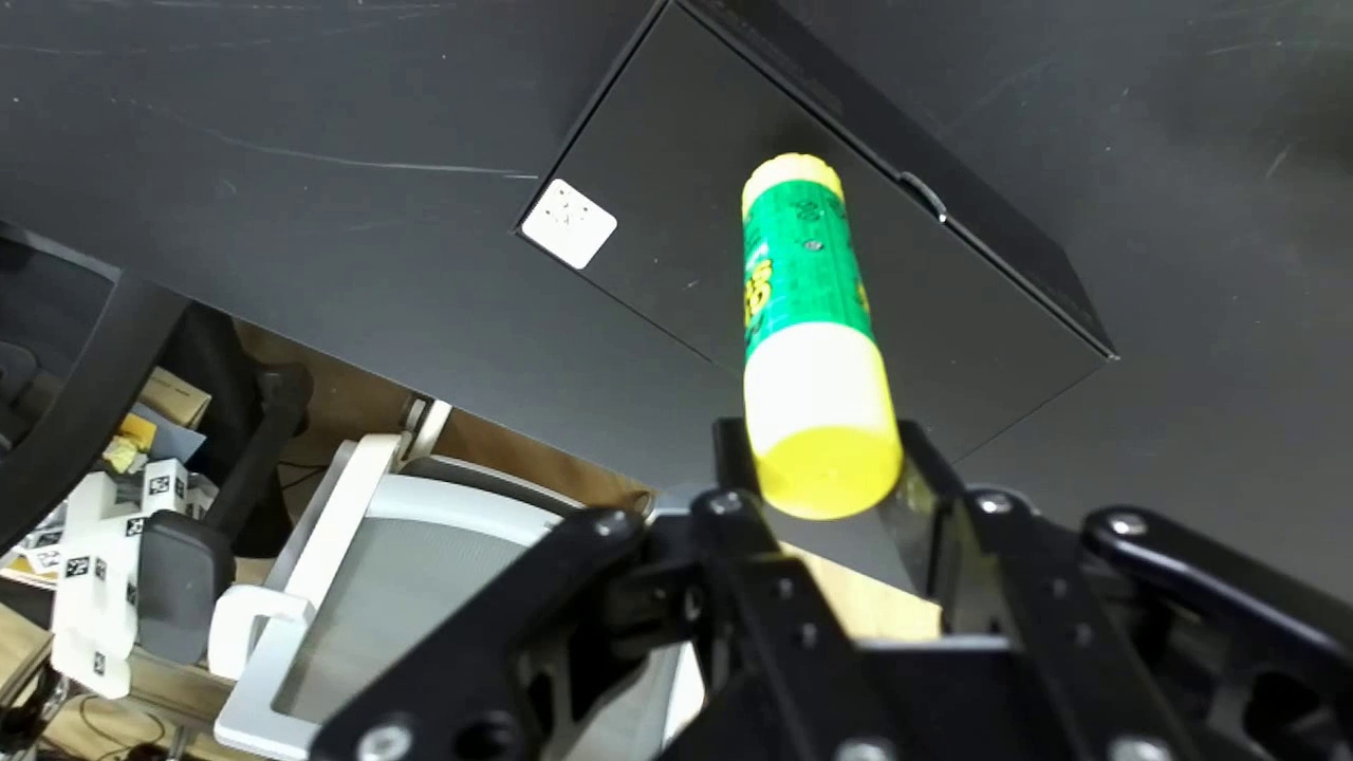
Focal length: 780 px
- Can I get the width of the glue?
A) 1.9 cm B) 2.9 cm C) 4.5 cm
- B)
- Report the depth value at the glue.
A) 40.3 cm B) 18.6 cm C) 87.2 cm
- B)
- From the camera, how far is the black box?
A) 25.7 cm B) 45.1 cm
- A)
